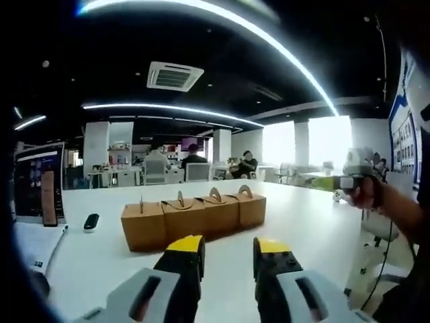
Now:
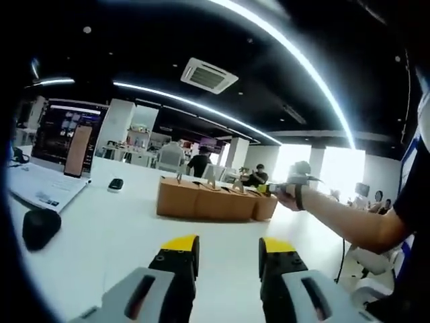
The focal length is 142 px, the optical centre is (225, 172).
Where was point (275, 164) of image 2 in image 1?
[261, 147]
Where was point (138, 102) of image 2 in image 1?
[112, 119]
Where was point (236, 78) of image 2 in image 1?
[202, 71]
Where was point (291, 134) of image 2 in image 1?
[271, 114]
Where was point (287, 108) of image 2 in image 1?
[260, 89]
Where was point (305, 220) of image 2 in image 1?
[305, 209]
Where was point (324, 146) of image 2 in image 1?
[306, 119]
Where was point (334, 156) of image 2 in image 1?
[319, 127]
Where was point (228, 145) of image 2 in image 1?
[211, 139]
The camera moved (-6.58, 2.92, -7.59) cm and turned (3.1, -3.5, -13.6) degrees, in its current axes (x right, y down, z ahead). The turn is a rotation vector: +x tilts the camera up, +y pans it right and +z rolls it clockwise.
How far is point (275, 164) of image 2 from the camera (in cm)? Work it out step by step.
In image 1: (261, 147)
Lens distortion: small
Corrected for the turn = (261, 147) rotated by (-3.1, 3.5, 13.6) degrees = (274, 165)
Disparity in x = 274 − 275 = -1 px, too small to triangulate
Estimated depth ≈ 539.5 cm
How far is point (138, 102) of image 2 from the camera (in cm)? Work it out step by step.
In image 1: (112, 119)
Lens distortion: too large to triangulate
Estimated depth ≈ 407.7 cm
